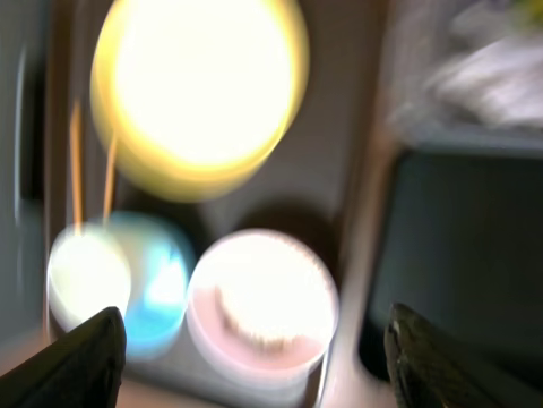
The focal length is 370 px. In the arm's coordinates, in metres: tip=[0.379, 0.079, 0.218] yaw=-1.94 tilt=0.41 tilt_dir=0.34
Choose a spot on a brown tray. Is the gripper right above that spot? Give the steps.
Brown tray: at (294, 198)
Going straight down, the gripper lands at: (321, 212)
Offset right in the image: about -0.022 m
Offset up in the image: about 0.011 m
Image right, in the arm's axes = (cos(yaw), sin(yaw)) = (cos(-1.94), sin(-1.94)) = (-0.361, -0.933)
Image up, in the arm's axes = (-sin(yaw), cos(yaw)) = (0.933, -0.361)
Move = offset right * image right + offset up * image up = -0.022 * (-0.361, -0.933) + 0.011 * (0.933, -0.361) = (0.018, 0.017) m
Goal = tip + move = (0.379, 0.079) + (0.018, 0.017) = (0.397, 0.096) m
Distance to move = sqrt(0.018^2 + 0.017^2) = 0.025 m
Lined up (within 0.02 m)? 0.025 >= 0.02, so no
